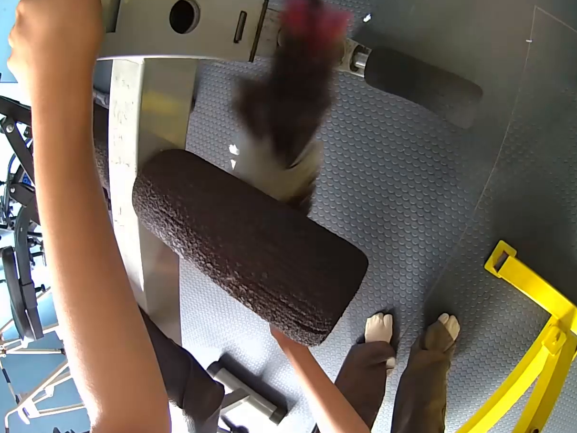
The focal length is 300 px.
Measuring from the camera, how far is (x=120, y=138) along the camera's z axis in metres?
0.19

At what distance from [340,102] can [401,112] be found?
183mm

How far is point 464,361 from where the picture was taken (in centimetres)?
71.9

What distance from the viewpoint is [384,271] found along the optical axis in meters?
0.81

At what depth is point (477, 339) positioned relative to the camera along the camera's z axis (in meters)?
0.70

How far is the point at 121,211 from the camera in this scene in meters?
0.23

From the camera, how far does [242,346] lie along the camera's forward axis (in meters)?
1.14

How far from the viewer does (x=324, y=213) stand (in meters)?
0.88

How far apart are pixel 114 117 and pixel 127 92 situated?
3.0cm

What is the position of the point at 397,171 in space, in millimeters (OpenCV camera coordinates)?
(299, -127, 771)

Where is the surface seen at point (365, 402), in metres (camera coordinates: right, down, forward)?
(0.210, 0.508, 0.670)

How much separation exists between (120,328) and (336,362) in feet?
3.08

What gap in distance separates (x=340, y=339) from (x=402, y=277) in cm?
29.6

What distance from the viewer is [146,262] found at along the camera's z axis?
0.804 ft

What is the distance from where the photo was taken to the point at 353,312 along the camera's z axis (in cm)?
87.1

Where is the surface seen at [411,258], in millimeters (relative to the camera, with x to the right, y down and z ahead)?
(347, 117, 778)

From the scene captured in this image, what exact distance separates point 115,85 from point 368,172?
73.0 cm
